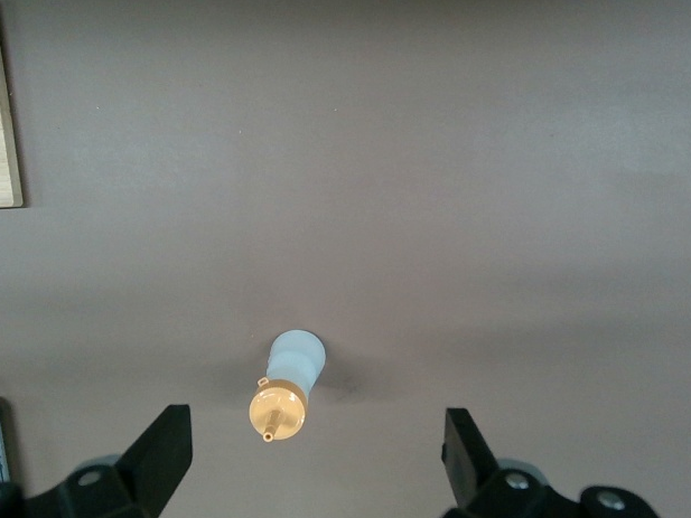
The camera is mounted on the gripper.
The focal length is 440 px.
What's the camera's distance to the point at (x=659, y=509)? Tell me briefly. It's roughly 57.7 cm from the lens.
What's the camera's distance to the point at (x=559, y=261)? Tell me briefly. It's roughly 53.4 cm from the lens.
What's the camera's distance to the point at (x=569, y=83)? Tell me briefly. It's roughly 50.6 cm from the lens.
